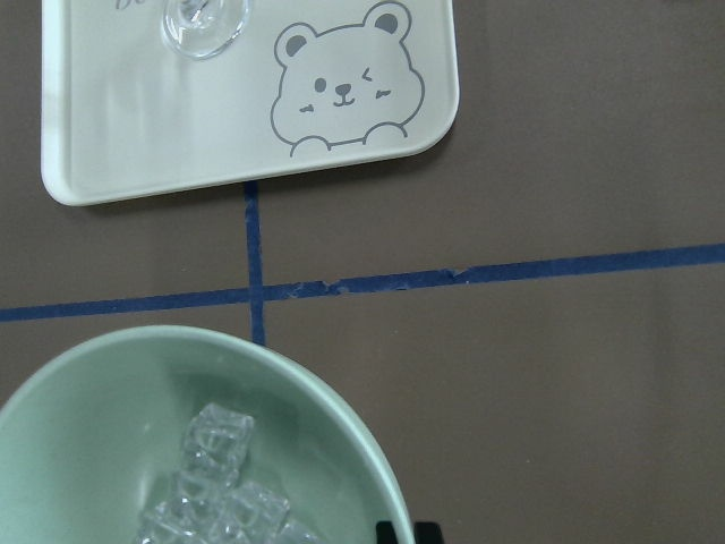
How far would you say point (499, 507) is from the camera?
0.30 meters

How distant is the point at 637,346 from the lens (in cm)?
28.1

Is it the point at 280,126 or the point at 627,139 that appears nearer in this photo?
the point at 627,139

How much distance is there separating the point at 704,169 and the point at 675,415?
13.1cm

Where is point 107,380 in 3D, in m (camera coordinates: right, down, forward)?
(-0.091, 0.039, 0.185)

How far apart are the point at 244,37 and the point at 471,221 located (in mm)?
204

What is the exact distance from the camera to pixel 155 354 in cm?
18.3

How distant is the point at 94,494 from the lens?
0.625 ft

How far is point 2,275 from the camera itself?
41.5 cm

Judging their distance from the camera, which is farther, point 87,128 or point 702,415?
point 87,128

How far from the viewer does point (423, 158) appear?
32.2cm

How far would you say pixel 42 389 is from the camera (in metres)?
0.18

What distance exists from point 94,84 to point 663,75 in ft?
1.27

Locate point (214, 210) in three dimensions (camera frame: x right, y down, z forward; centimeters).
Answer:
(-10.3, -4.2, 36.2)

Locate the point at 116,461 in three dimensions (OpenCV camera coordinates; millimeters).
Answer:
(-91, 70, 192)

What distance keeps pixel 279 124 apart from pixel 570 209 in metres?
0.19

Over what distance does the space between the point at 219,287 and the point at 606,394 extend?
9.77 inches

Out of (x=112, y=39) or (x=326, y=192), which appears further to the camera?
(x=112, y=39)

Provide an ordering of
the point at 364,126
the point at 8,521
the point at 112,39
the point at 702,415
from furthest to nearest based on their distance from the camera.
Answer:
the point at 112,39 → the point at 364,126 → the point at 702,415 → the point at 8,521

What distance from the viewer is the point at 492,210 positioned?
308 millimetres

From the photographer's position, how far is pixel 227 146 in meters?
0.36

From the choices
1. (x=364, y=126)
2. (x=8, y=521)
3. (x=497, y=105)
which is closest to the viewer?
(x=8, y=521)

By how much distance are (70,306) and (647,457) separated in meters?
0.39
